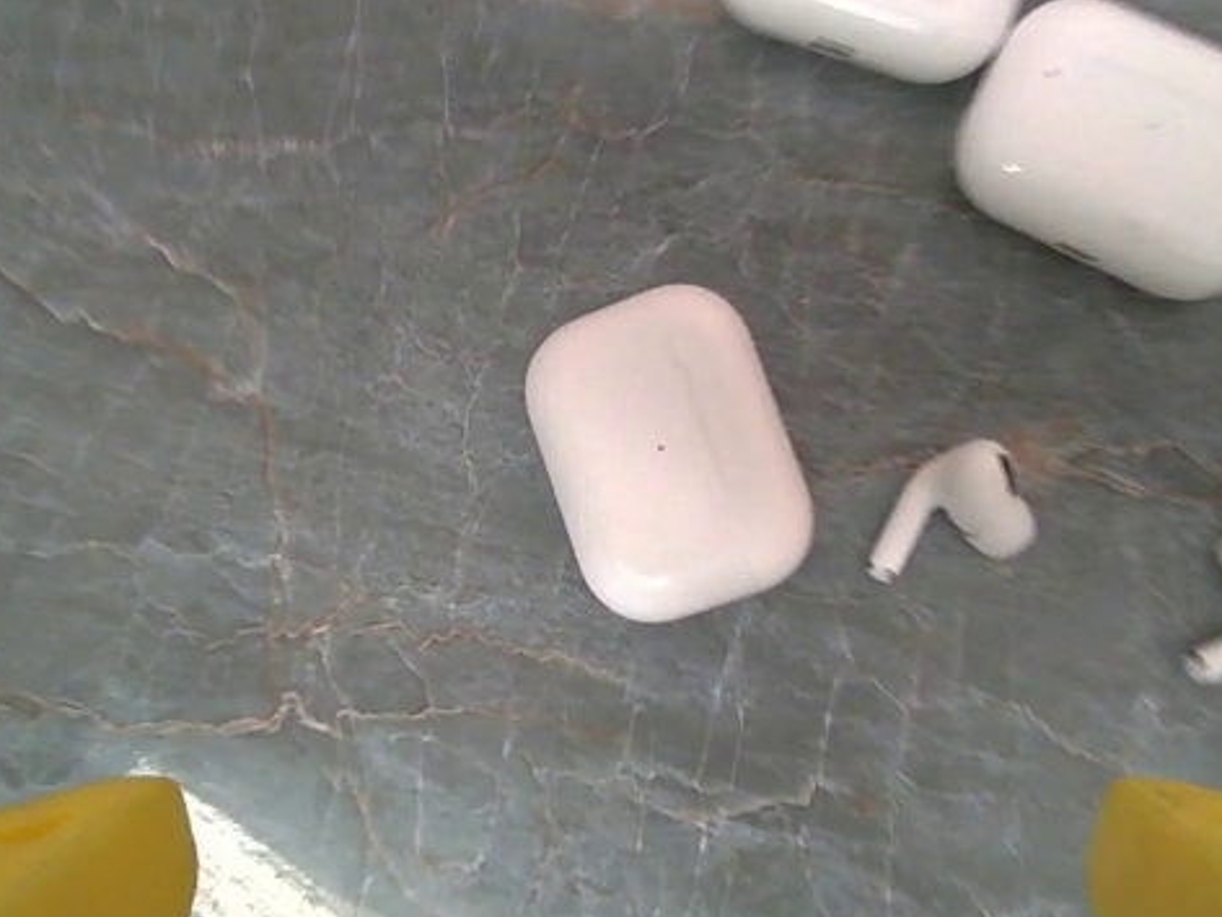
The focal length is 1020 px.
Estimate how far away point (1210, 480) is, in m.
0.192
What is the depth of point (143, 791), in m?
0.086
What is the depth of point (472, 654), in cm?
20.2
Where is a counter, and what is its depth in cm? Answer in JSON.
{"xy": [190, 218], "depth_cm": 21.8}
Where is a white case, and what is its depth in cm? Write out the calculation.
Location: (671, 454)
Edges: (618, 303), (719, 605)
Span in pixels = √((719 - 618)² + (605 - 303)²) = 318 px
Actual span ≈ 5.8 cm
Distance from the camera = focal length · actual span / span in pixels = 1020 · 5.8 / 318 = 18.6 cm
